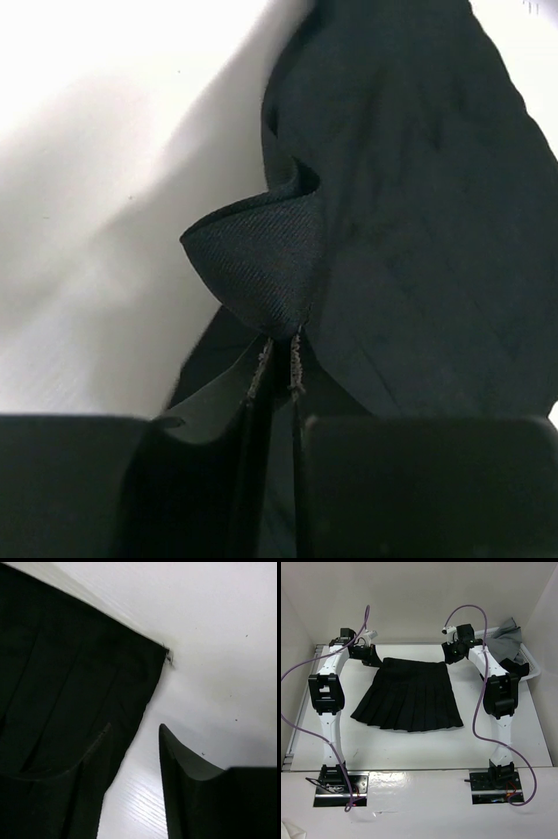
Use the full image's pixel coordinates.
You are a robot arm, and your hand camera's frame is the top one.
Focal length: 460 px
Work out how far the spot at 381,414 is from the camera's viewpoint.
28.9 centimeters

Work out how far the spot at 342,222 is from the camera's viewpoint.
28.0 centimeters

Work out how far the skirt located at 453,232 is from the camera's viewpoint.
33.4 centimeters

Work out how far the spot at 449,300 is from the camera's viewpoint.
32.9 centimeters

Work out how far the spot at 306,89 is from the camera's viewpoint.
26.5 centimeters

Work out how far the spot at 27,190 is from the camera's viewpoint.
19.9 centimeters

